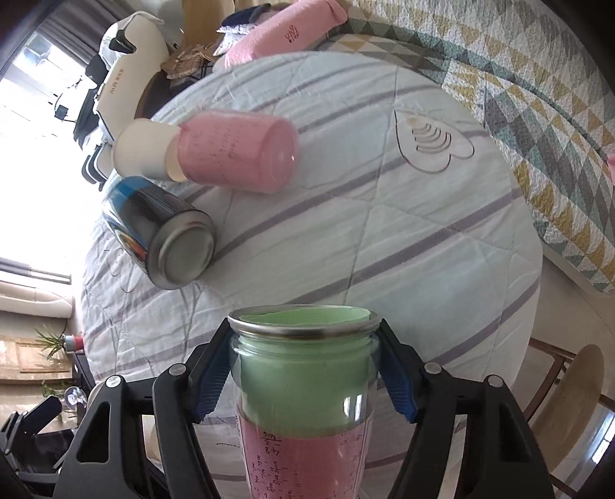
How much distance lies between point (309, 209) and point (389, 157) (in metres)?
0.07

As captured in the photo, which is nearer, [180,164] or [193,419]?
[193,419]

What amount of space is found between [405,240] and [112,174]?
42.0 cm

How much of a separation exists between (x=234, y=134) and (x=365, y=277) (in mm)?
121

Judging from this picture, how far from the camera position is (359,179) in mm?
155

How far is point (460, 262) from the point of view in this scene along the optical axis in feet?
0.41

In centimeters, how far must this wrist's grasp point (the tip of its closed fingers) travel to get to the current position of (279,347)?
5.2

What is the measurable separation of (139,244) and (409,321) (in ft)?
0.59

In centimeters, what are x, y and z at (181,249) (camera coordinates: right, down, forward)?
(-8.4, -0.9, 14.8)

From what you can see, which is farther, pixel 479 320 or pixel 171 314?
pixel 171 314

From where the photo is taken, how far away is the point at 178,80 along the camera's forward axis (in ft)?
3.99

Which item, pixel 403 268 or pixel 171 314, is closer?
pixel 403 268

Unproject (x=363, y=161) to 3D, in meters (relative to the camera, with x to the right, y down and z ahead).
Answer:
(0.044, -0.074, 0.157)

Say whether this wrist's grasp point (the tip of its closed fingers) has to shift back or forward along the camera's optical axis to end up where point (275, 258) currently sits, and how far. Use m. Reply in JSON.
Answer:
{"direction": "forward", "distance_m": 0.034}

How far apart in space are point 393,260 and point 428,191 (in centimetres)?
5.5

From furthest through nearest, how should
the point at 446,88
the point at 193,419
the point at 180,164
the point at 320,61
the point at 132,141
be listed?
the point at 446,88
the point at 320,61
the point at 132,141
the point at 180,164
the point at 193,419

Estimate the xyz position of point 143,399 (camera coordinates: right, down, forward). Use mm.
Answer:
(-57, 49, 60)

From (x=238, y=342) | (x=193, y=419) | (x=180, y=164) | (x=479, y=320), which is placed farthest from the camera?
(x=180, y=164)

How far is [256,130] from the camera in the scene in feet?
0.41

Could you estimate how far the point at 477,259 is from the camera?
12.3cm

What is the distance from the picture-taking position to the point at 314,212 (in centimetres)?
16.1

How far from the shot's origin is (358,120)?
164 mm

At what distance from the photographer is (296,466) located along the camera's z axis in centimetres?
6.9

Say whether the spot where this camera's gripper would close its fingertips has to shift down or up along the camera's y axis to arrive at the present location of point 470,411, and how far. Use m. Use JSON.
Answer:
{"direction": "down", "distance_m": 0.018}

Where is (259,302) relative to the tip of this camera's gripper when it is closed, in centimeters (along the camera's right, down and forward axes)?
(-3.2, -0.9, 3.2)

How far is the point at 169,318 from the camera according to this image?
18.3 centimetres

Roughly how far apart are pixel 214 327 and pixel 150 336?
0.09 metres
